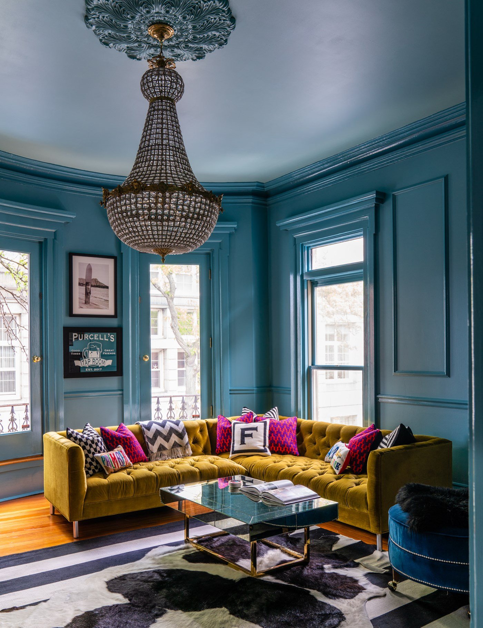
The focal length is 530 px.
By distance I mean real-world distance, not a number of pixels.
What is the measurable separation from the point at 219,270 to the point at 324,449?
2371 mm

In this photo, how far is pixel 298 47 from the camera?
3.21 meters

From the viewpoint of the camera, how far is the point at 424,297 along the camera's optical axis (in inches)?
171

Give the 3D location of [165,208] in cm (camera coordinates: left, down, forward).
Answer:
(42, -58, 289)

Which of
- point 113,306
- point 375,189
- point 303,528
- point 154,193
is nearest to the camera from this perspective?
point 154,193

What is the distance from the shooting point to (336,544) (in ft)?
11.8

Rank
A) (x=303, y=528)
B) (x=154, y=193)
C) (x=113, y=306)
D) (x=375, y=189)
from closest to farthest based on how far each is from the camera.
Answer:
(x=154, y=193)
(x=303, y=528)
(x=375, y=189)
(x=113, y=306)

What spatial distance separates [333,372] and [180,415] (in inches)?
71.1

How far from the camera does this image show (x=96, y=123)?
4.32 metres

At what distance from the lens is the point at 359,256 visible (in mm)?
5082

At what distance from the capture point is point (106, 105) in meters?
3.99

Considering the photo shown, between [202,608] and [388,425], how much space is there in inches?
96.7

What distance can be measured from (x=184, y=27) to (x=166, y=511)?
3.60 metres

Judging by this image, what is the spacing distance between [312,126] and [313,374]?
8.18ft

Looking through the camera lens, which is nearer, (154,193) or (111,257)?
(154,193)

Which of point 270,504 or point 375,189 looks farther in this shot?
point 375,189

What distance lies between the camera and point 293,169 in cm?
558

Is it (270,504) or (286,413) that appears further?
(286,413)

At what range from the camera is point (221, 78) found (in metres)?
3.58

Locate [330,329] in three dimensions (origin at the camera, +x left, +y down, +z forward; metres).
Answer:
(-0.91, 0.16, 5.42)

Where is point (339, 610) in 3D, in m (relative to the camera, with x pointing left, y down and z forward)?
(-0.50, 1.50, 2.69)

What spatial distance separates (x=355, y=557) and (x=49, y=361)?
347 centimetres

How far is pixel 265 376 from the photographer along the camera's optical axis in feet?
20.0
